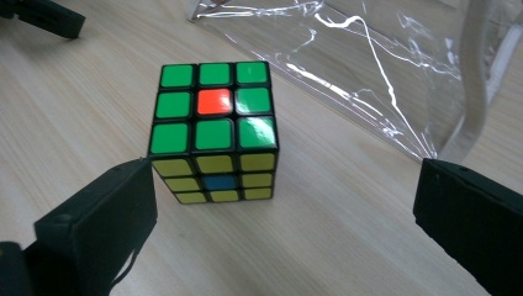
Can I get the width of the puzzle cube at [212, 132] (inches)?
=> 2.1
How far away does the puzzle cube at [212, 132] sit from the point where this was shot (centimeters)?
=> 11.7
